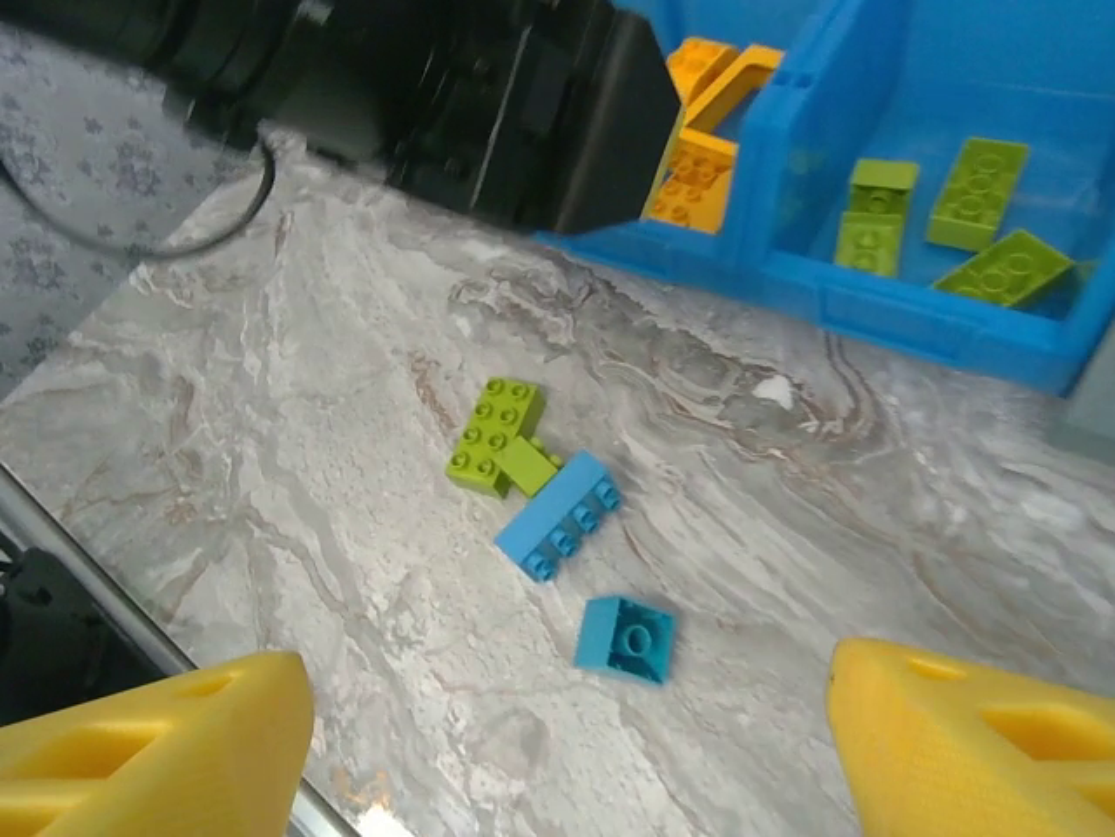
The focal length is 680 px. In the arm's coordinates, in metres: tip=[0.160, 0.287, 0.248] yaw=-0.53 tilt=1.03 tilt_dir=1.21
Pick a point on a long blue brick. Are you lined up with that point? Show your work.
Long blue brick: at (558, 518)
Going straight down, the gripper lands at: (722, 790)
Offset right in the picture ≈ -0.059 m
Offset up in the picture ≈ 0.115 m
Picture right, in the arm's axes = (cos(yaw), sin(yaw)) = (cos(-0.53), sin(-0.53)) = (0.863, -0.506)
Picture up, in the arm's axes = (-sin(yaw), cos(yaw)) = (0.506, 0.863)
Move = offset right × picture right + offset up × picture up = -0.059 × (0.863, -0.506) + 0.115 × (0.506, 0.863) = (0.007, 0.129) m
New position = tip + move = (0.160, 0.287) + (0.007, 0.129) = (0.167, 0.416) m
Distance to move = √(0.007² + 0.129²) = 0.129 m
Lined up (within 0.02 m)? 0.129 ≥ 0.02, so no
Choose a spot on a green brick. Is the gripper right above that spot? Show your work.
Green brick: at (492, 421)
Going straight down, the gripper lands at: (722, 790)
Offset right in the picture ≈ -0.099 m
Offset up in the picture ≈ 0.183 m
Picture right, in the arm's axes = (cos(yaw), sin(yaw)) = (cos(-0.53), sin(-0.53)) = (0.863, -0.506)
Picture up, in the arm's axes = (-sin(yaw), cos(yaw)) = (0.506, 0.863)
Move = offset right × picture right + offset up × picture up = -0.099 × (0.863, -0.506) + 0.183 × (0.506, 0.863) = (0.007, 0.208) m
New position = tip + move = (0.160, 0.287) + (0.007, 0.208) = (0.167, 0.495) m
Distance to move = √(0.007² + 0.208²) = 0.208 m
Lined up (within 0.02 m)? 0.208 ≥ 0.02, so no
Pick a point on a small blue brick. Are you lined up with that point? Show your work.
Small blue brick: at (624, 637)
Going straight down, the gripper lands at: (722, 790)
Offset right in the picture ≈ -0.032 m
Offset up in the picture ≈ 0.059 m
Picture right, in the arm's axes = (cos(yaw), sin(yaw)) = (cos(-0.53), sin(-0.53)) = (0.863, -0.506)
Picture up, in the arm's axes = (-sin(yaw), cos(yaw)) = (0.506, 0.863)
Move = offset right × picture right + offset up × picture up = -0.032 × (0.863, -0.506) + 0.059 × (0.506, 0.863) = (0.002, 0.067) m
New position = tip + move = (0.160, 0.287) + (0.002, 0.067) = (0.162, 0.354) m
Distance to move = √(0.002² + 0.067²) = 0.067 m
Lined up (within 0.02 m)? 0.067 ≥ 0.02, so no
